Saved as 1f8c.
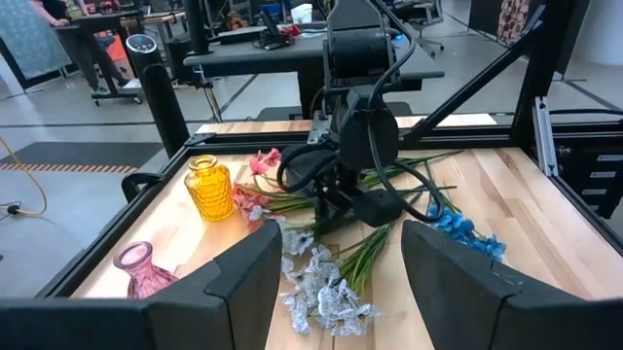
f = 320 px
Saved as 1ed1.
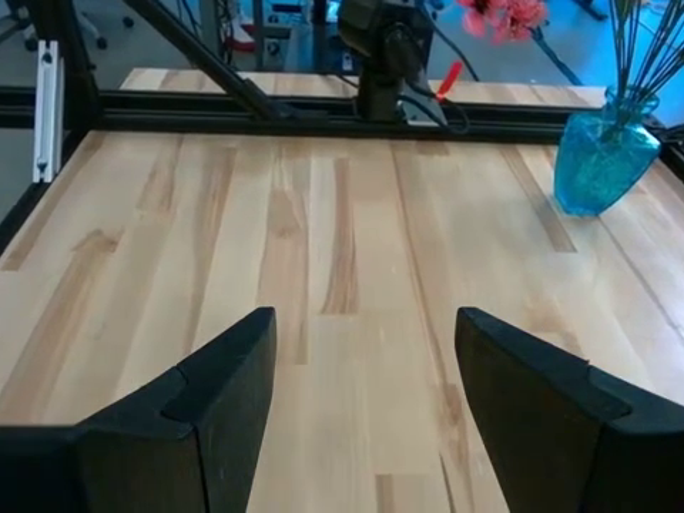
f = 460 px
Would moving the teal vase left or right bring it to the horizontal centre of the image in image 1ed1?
left
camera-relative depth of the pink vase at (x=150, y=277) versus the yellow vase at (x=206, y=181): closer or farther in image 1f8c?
closer
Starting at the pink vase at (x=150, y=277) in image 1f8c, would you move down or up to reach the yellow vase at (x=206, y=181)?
up
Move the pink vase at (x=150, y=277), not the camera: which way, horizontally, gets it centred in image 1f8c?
right
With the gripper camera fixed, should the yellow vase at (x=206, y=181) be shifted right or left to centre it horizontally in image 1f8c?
right
